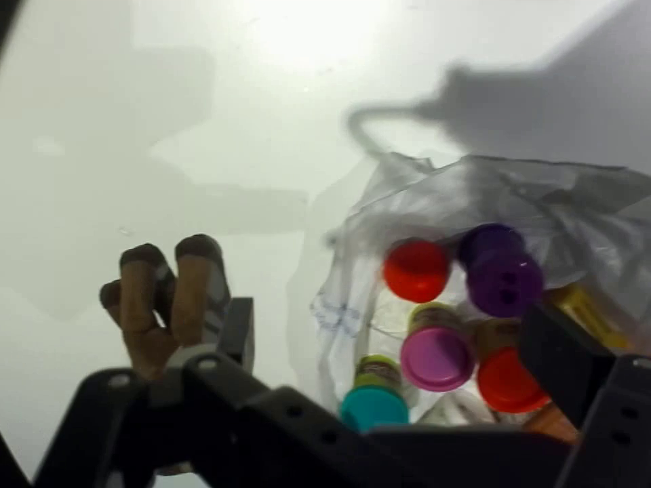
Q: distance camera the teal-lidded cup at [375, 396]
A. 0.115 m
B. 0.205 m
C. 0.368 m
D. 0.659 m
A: C
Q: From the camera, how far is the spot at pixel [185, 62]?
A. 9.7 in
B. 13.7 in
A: B
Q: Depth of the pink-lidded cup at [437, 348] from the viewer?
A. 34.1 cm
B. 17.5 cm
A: A
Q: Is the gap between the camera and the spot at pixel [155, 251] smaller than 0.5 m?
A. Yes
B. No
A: A
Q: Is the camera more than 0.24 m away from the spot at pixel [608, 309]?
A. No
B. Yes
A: B
